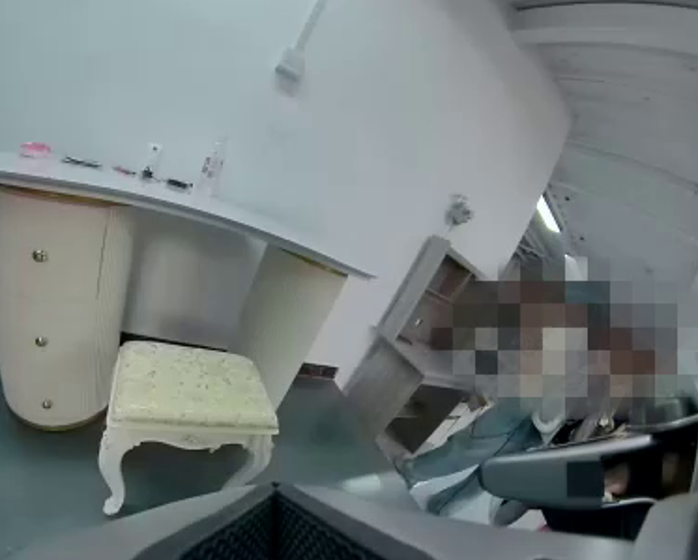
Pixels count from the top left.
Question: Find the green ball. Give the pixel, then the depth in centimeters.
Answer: No green ball visible

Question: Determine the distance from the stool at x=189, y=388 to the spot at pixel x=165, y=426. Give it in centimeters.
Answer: 9.7 cm

